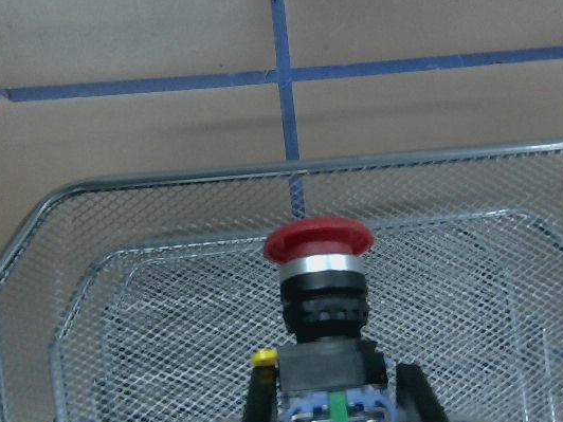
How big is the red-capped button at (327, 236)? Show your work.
Real size: about 3.7 cm
Edge pixels: (265, 244), (371, 231)
Apparent size = sqrt((371 - 265)^2 + (244 - 231)^2) = 107 px
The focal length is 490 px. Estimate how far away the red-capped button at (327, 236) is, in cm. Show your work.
Distance from the camera = focal length * real size / apparent size = 490 * 3.7 / 107 = 16.9 cm
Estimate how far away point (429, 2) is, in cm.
37.4
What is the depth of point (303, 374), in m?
0.14
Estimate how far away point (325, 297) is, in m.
0.15
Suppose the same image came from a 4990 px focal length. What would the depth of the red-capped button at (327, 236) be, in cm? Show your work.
Distance from the camera = focal length * real size / apparent size = 4990 * 3.7 / 107 = 172.6 cm
